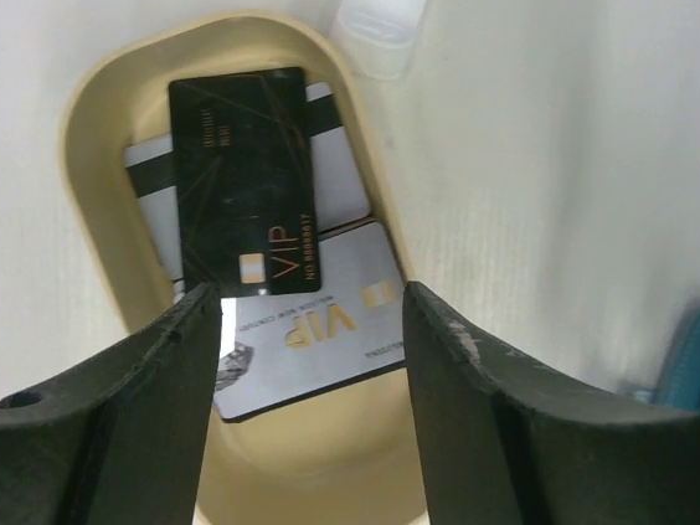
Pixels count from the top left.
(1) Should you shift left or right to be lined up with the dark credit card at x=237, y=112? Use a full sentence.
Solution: The dark credit card lies to the gripper's left.
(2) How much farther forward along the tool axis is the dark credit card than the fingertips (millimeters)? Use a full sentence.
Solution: Depth-wise, along the approach, the dark credit card lies in front of the fingers by 73 mm.
